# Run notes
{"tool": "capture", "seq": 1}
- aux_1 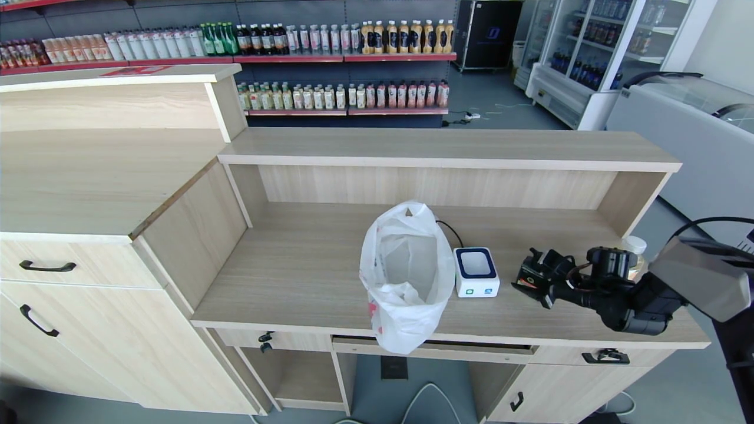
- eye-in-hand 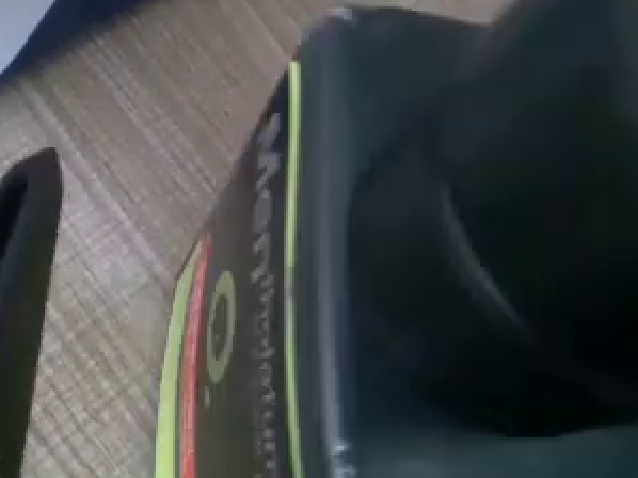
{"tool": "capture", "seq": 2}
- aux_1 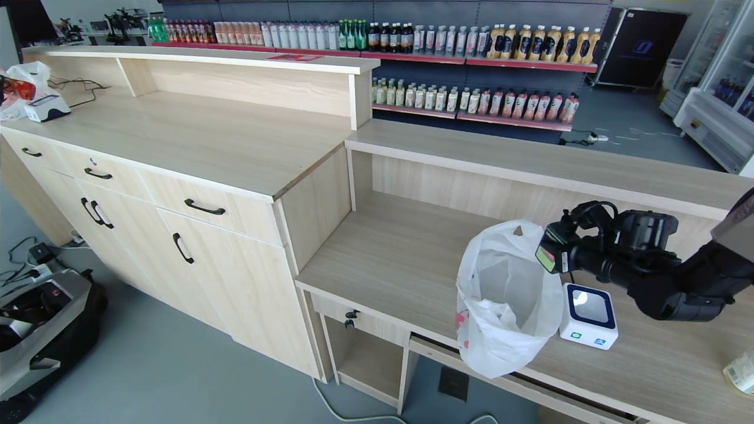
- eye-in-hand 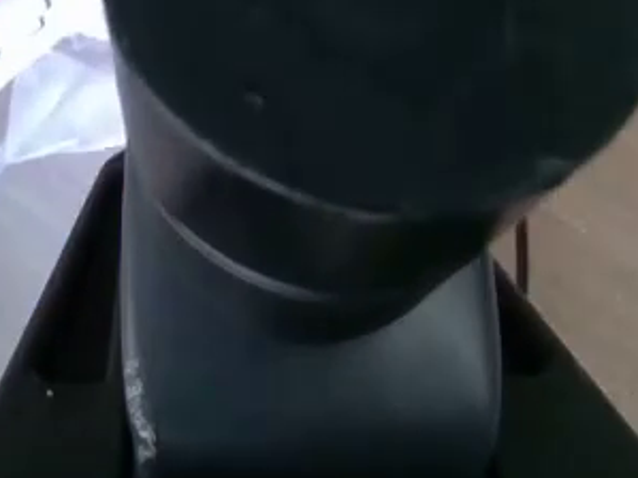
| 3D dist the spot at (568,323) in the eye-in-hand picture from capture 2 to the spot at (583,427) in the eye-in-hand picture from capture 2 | 25 cm |
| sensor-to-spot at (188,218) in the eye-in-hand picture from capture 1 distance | 16 cm |
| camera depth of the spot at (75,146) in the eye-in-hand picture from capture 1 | 15 cm |
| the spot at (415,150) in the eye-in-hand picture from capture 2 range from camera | 4 cm |
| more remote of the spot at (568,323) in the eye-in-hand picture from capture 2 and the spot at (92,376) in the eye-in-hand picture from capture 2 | the spot at (568,323) in the eye-in-hand picture from capture 2 |
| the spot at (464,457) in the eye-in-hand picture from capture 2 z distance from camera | 7 cm |
